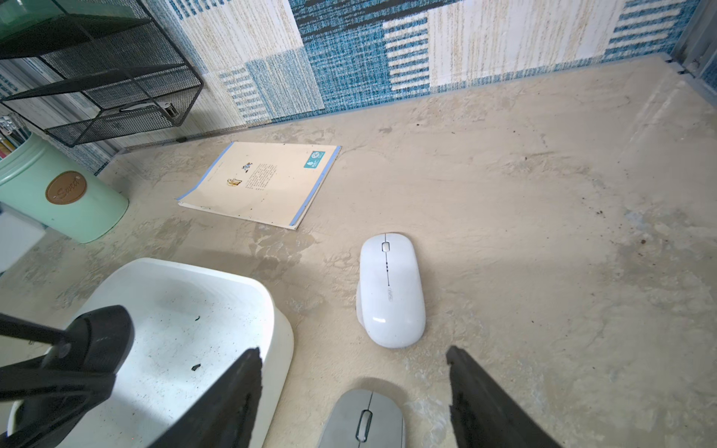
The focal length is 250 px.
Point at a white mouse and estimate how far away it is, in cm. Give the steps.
Location: (389, 293)
Edges: (390, 233), (390, 348)
Apparent span = 348 - 233 = 115 px
Actual span ≈ 10.9 cm
Depth = focal length · actual span / apparent span = 250 · 10.9 / 115 = 23.7 cm
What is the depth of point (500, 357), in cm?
21.0
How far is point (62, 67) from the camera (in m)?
0.552
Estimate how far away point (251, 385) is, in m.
0.088
